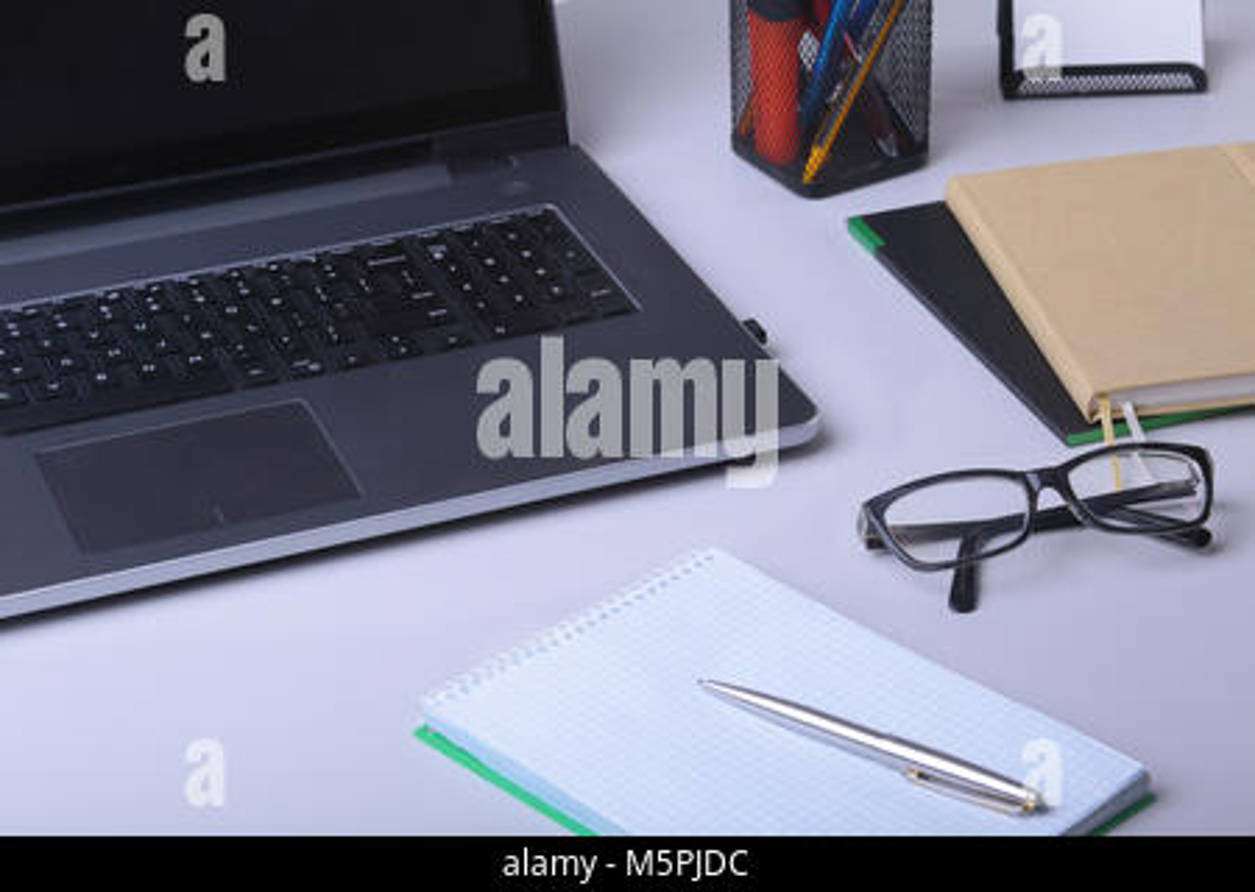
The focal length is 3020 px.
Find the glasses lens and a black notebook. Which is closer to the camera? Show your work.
Glasses lens: pixel (960, 519), depth ≈ 115.2 cm
Black notebook: pixel (980, 310), depth ≈ 127.6 cm
Depths: 115.2 < 127.6
Closer: glasses lens
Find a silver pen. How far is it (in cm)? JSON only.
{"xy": [891, 754], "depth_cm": 102.0}
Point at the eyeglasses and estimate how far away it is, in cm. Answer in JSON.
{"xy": [1016, 514], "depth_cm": 115.1}
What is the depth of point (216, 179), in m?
1.391
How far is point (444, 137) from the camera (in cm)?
141.2
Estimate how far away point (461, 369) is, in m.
1.227
